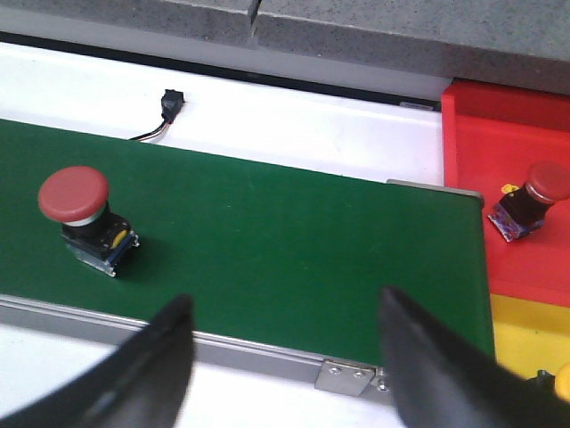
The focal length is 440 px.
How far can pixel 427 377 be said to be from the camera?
8.1cm

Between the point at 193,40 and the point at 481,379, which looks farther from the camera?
the point at 193,40

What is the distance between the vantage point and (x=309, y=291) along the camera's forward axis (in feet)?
0.994

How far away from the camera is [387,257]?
1.054ft

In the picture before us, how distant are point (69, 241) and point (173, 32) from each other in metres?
0.281

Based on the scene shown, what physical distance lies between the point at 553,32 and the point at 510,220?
0.206 m

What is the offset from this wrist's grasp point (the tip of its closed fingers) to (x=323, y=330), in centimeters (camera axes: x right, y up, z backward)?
(2.4, -5.1, -17.1)

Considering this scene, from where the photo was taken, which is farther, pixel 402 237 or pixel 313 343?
pixel 402 237

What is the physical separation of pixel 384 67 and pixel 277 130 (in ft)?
0.430

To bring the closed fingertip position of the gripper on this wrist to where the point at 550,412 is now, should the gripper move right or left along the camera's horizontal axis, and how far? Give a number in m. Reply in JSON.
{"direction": "right", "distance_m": 0.034}

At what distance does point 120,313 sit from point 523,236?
0.358 meters

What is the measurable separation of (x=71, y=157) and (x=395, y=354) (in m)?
0.333

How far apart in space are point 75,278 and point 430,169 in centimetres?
34.8

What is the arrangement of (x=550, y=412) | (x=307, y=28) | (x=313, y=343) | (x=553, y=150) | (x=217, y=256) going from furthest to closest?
(x=553, y=150) > (x=307, y=28) > (x=217, y=256) > (x=313, y=343) > (x=550, y=412)

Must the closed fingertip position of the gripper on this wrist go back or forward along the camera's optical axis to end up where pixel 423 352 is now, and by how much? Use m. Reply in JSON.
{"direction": "back", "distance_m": 0.035}

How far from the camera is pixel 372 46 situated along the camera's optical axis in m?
0.448

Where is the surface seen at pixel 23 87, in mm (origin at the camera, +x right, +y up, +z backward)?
(-291, 130, -498)

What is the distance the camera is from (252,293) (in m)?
0.300

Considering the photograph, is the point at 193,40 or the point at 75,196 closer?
the point at 75,196

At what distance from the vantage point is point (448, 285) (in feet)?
1.020

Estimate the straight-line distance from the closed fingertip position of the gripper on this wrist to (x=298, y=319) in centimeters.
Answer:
18.0

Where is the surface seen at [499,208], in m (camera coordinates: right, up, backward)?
(0.201, -0.004, -0.410)

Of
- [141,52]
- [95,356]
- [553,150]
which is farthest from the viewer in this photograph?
[141,52]

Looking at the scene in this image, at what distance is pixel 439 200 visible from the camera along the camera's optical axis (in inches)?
13.88

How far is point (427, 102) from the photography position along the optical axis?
20.24 inches

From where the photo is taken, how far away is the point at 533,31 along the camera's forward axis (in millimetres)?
447

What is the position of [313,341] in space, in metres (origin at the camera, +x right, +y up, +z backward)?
(0.020, -0.089, -0.283)
